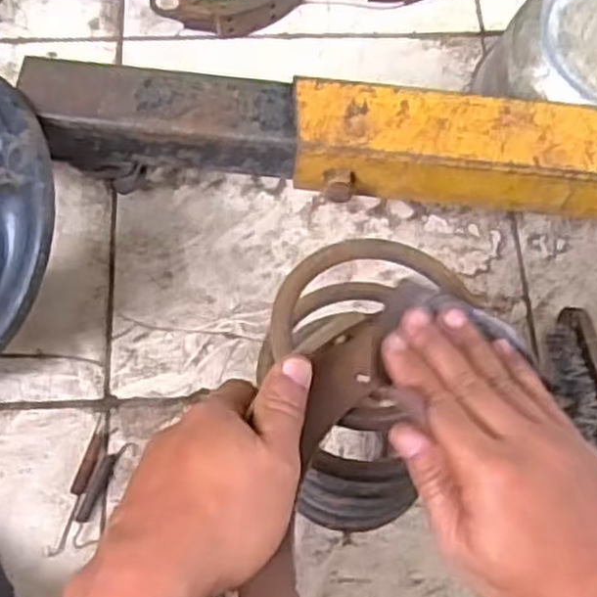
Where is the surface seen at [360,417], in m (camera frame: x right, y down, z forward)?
(0.032, 0.061, 0.405)

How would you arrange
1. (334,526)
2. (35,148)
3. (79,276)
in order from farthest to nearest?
(79,276)
(334,526)
(35,148)

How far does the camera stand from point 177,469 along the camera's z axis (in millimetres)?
329

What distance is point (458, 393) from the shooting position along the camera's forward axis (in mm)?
365

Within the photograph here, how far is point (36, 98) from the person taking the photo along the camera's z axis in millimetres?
615

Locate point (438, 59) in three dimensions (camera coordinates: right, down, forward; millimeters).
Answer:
(154, -263, 847)

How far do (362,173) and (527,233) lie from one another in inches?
9.15

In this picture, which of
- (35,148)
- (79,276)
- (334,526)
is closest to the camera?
(35,148)

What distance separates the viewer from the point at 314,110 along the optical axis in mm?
623

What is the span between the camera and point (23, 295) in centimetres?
59.0

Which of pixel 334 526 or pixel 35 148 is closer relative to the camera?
pixel 35 148

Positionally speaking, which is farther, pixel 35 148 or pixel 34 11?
pixel 34 11

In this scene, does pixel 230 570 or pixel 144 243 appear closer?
pixel 230 570

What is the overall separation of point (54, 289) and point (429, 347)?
0.465 metres

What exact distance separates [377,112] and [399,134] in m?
0.027

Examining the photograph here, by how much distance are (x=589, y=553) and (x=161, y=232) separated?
1.733ft

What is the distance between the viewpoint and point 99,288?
752mm

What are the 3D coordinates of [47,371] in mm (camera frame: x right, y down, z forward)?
(-230, 67, 709)

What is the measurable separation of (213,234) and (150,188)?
8.0 centimetres

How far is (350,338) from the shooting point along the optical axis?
39.8 cm

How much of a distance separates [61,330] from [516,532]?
0.514 metres

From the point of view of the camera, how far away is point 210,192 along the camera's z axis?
30.45 inches

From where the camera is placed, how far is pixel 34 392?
70.3cm
